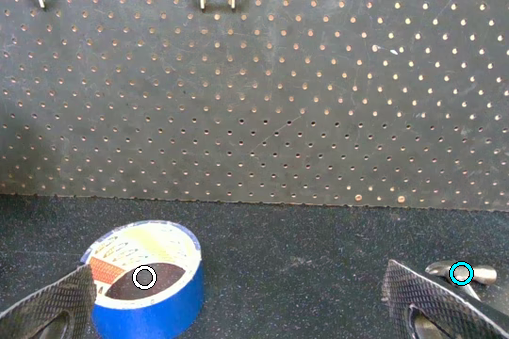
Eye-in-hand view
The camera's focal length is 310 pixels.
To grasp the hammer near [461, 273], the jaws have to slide right.
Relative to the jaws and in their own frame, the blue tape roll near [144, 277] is 9.0cm to the left, 14.6cm down and 12.9cm forward.
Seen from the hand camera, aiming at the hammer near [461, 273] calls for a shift down.
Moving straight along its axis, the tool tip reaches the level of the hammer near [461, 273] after 13.3cm.
